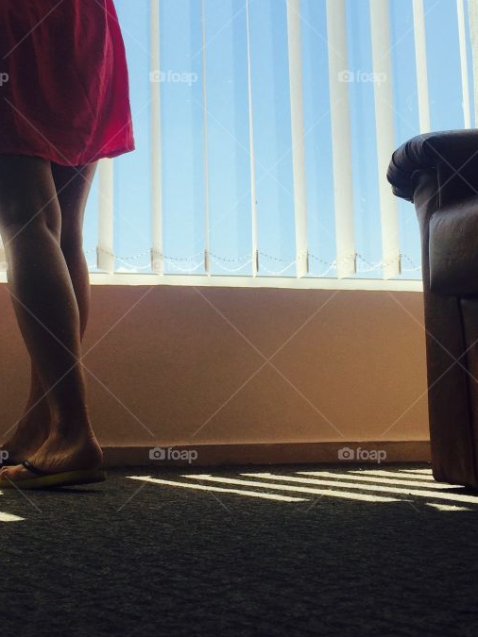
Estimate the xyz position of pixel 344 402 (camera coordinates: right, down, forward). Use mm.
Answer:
(230, 182, 2254)

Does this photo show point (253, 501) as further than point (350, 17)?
No

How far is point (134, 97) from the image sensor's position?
2.15 metres

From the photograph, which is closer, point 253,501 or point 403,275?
point 253,501

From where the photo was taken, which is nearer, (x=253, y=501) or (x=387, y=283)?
(x=253, y=501)

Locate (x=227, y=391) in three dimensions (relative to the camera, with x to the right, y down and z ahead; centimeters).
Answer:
(-3, 15, 216)

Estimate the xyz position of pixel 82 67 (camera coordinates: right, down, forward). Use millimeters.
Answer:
(-259, -417, 1609)

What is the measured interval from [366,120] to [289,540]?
4.85ft

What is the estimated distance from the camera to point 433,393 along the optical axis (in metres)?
1.70

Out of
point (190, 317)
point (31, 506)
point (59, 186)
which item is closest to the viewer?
point (31, 506)

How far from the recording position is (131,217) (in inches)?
84.8

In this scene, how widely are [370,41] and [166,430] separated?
1.05 m

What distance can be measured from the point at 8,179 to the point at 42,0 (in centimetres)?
31

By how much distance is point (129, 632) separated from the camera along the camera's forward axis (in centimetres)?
67

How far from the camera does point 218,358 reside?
2.16 metres

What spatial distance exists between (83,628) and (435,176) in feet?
3.88

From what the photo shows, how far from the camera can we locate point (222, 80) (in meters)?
2.22

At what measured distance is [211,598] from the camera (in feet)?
2.56

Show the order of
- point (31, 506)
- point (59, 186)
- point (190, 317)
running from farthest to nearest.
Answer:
point (190, 317) > point (59, 186) > point (31, 506)

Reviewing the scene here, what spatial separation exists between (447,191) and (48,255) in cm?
67

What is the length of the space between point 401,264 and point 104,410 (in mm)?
785

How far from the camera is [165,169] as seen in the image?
2.18 meters

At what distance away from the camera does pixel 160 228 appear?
216 cm
